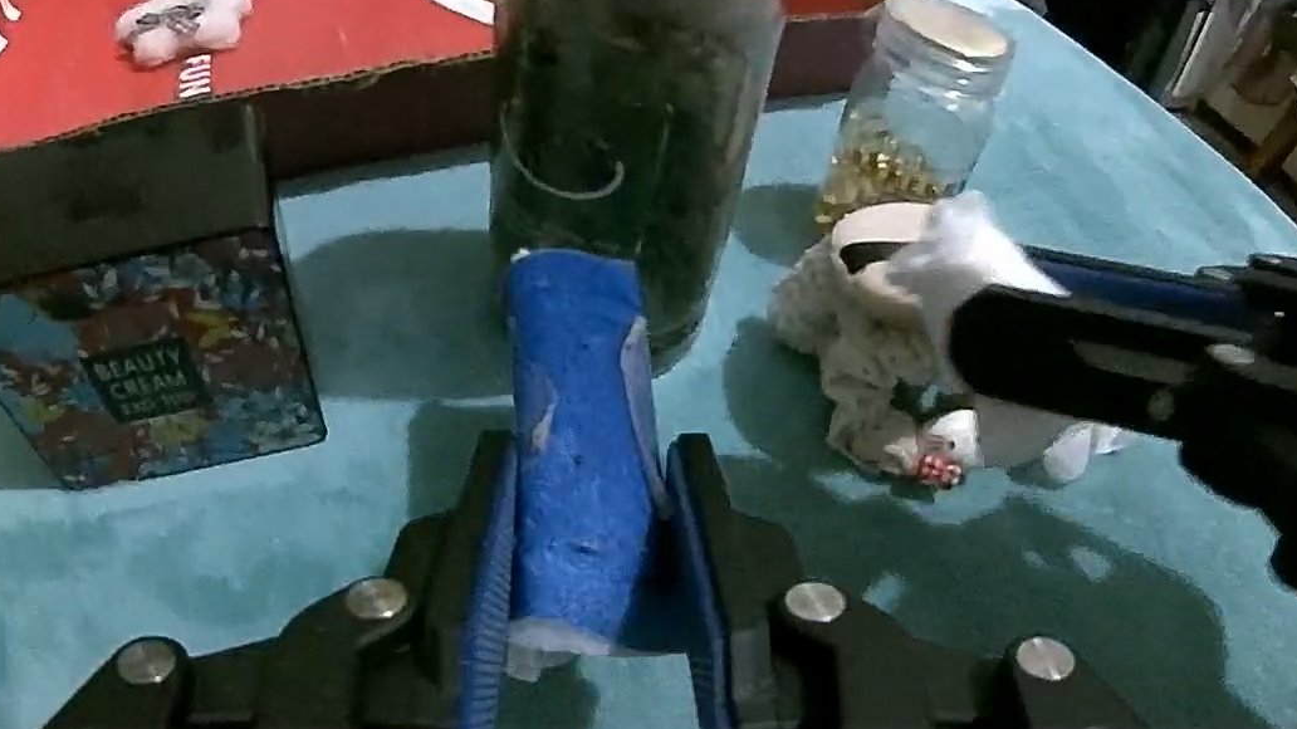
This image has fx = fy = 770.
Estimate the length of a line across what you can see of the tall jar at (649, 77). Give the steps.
Physical size ≈ 5.1 cm
Edge pixels: (497, 63), (766, 88)
Size in the image = √((766 - 497)² + (88 - 63)²) = 270 px
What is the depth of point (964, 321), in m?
0.121
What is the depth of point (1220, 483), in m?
0.085
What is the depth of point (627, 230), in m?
0.153
